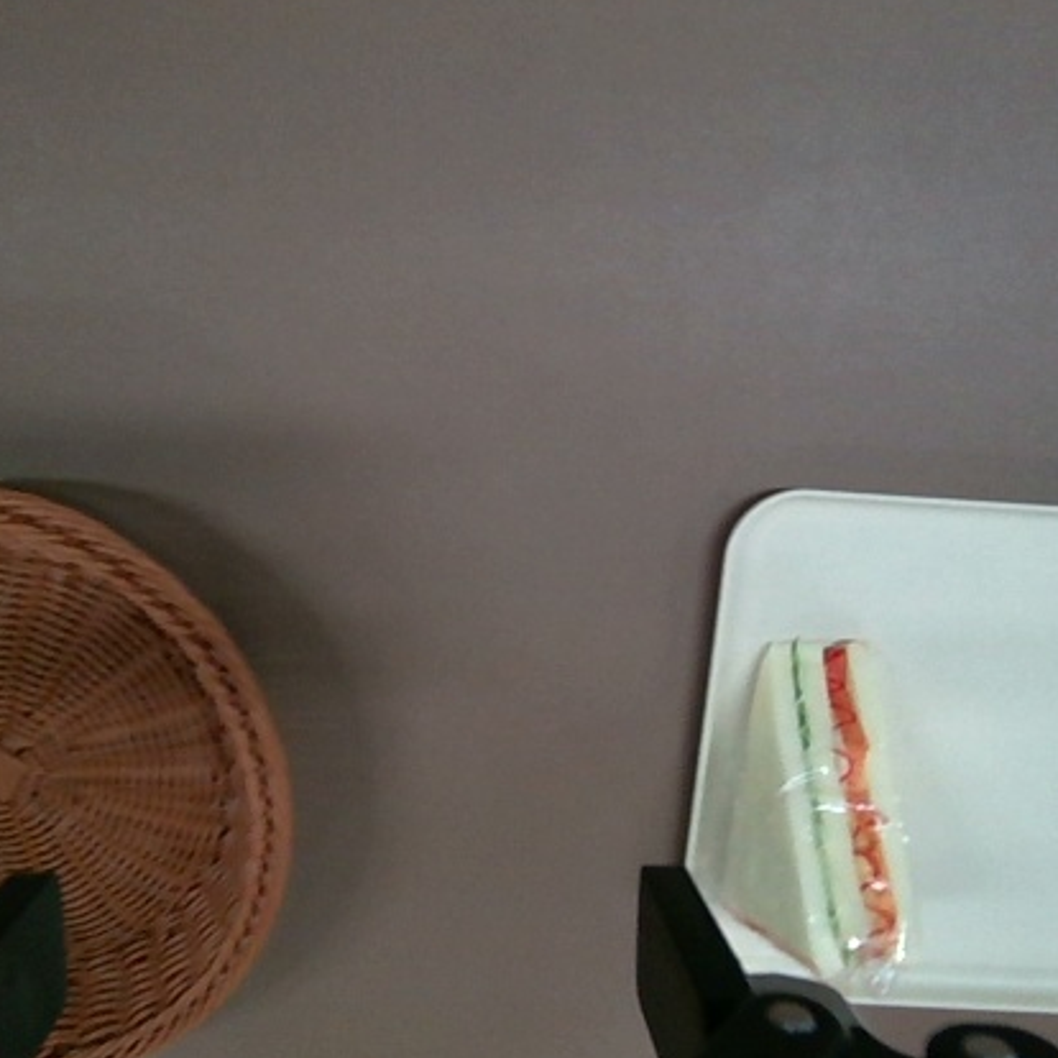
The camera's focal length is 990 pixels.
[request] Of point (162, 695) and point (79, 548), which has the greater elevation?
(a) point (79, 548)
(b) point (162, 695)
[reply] (a)
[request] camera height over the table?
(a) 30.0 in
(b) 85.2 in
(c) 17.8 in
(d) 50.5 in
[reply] (c)
